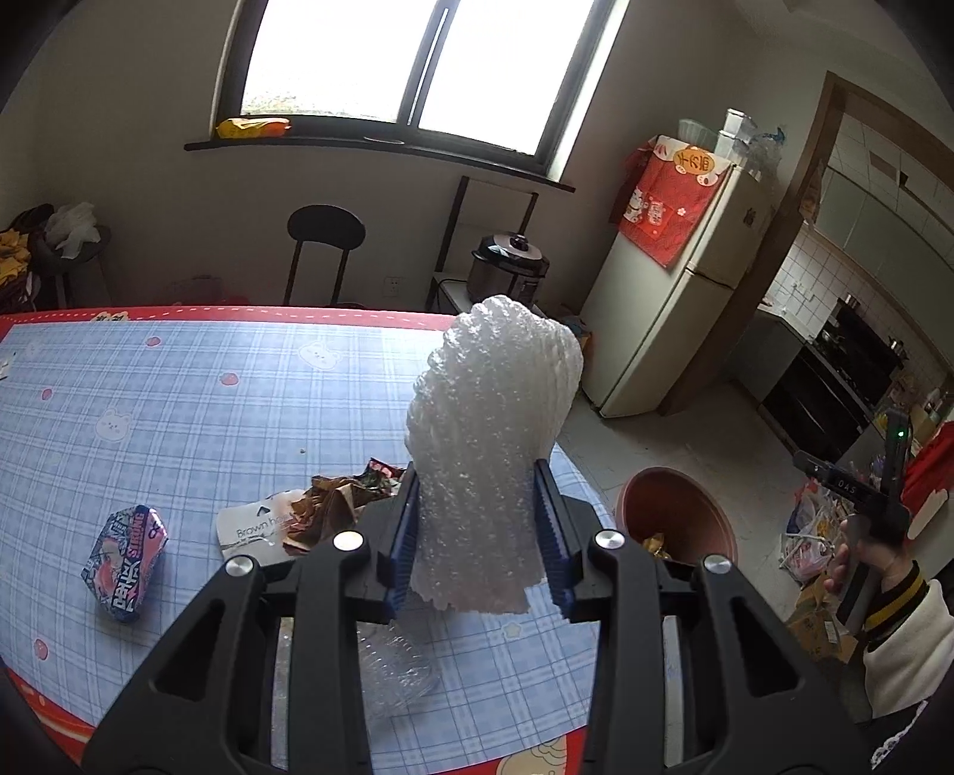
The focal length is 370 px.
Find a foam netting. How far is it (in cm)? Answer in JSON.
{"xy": [489, 442], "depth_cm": 10.2}
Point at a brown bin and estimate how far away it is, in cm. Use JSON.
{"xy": [680, 507], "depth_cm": 56.9}
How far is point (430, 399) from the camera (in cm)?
10.6
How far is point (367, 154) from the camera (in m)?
1.060
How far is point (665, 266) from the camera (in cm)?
134.1
